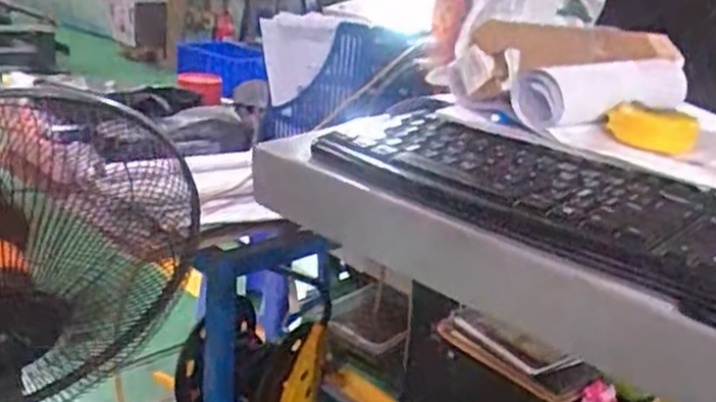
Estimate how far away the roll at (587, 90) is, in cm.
67.5
